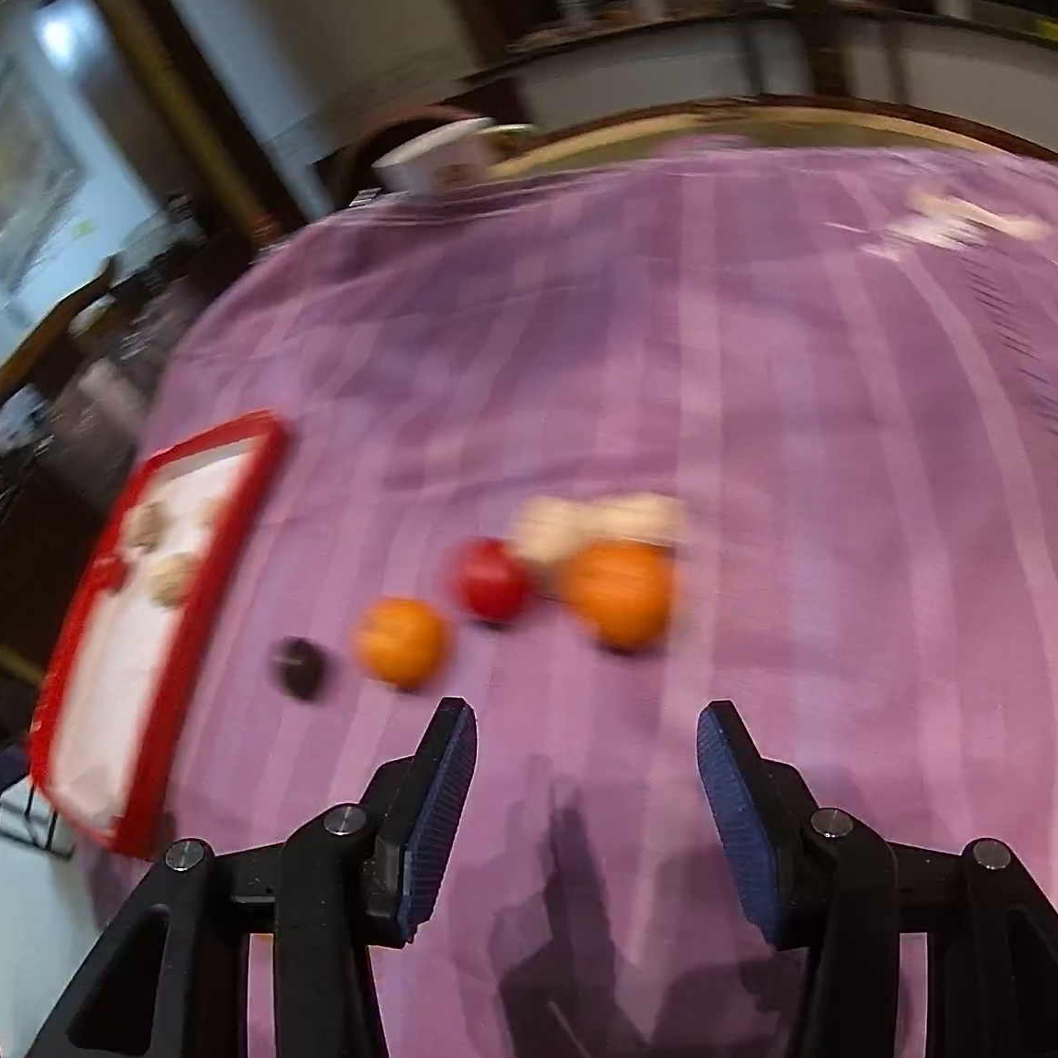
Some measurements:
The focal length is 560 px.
Operator: Which vertical edge of the frame is the closest one to the beige chunk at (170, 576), right or left?
Robot: left
Operator: To move the red fruit at (497, 589) onto the spot of the beige chunk by the shortest path, which way does it go in the image, left or right?
Robot: left
